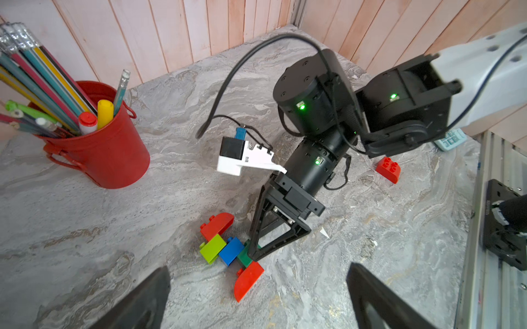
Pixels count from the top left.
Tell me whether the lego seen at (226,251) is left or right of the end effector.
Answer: left
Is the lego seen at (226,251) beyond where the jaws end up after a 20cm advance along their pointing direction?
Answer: nope
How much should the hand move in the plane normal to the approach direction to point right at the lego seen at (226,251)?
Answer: left by 4.3cm; down by 11.6cm
